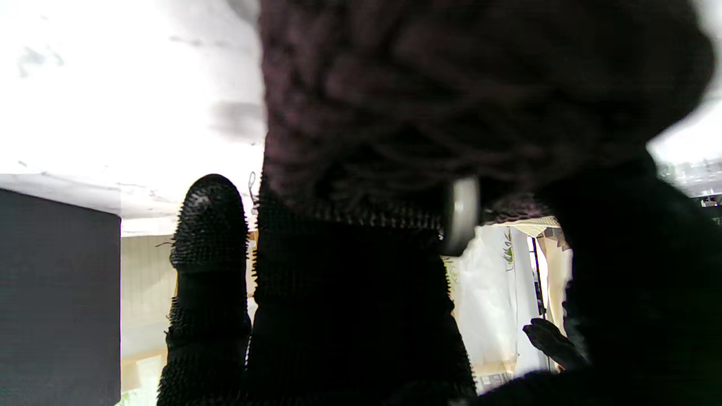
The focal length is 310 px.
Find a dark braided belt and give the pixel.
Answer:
(450,84)

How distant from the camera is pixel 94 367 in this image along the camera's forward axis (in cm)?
20.5

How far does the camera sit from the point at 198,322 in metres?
0.094

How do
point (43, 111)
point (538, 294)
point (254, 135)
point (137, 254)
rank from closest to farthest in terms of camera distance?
point (43, 111), point (254, 135), point (137, 254), point (538, 294)

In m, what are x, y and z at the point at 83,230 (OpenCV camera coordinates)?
(-0.183, 0.016, 0.206)

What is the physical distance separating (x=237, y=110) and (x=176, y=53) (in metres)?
0.029

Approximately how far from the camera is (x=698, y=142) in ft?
0.597

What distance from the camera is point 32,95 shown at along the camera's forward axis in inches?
3.02

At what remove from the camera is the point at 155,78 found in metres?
0.075

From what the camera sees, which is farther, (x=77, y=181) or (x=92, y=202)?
(x=92, y=202)

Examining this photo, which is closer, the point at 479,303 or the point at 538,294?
the point at 479,303

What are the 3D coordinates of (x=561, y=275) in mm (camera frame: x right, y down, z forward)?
(1398, 463, 2058)

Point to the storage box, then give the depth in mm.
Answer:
(56, 292), 177 mm

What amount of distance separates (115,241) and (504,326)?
1.360 metres

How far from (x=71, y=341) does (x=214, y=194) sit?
0.181m

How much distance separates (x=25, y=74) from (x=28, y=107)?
19 millimetres

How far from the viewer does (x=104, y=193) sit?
180mm

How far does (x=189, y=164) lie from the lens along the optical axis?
142 millimetres

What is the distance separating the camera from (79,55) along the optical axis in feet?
0.211
